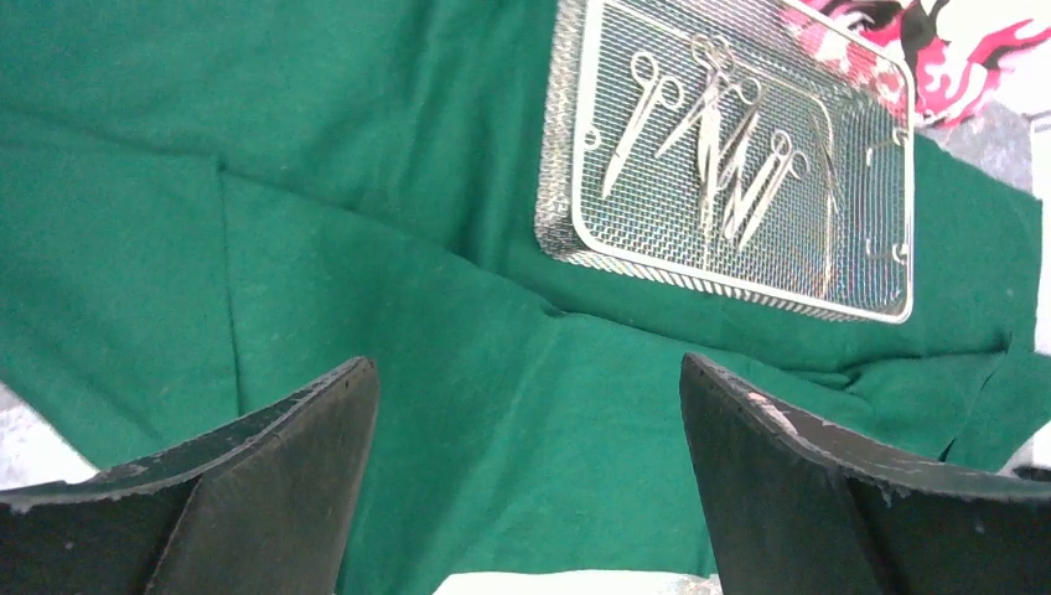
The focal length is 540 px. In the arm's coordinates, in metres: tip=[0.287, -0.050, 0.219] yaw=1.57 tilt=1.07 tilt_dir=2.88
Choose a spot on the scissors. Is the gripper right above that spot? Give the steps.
Scissors: pixel (658, 86)
Going straight down, the gripper lands at: (398, 369)
Offset right in the image ≈ 0.211 m
Offset up in the image ≈ 0.232 m
Image right, in the arm's axes = (cos(yaw), sin(yaw)) = (cos(1.57), sin(1.57)) = (0.001, 1.000)
Image up, in the arm's axes = (-sin(yaw), cos(yaw)) = (-1.000, 0.001)
Move = offset right * image right + offset up * image up = 0.211 * (0.001, 1.000) + 0.232 * (-1.000, 0.001) = (-0.232, 0.211) m
Target = tip + move = (0.287, -0.050) + (-0.232, 0.211) = (0.055, 0.161) m
Length of the move = sqrt((-0.232)^2 + 0.211^2) = 0.314 m
Lined up (within 0.02 m)? 0.314 >= 0.02, so no
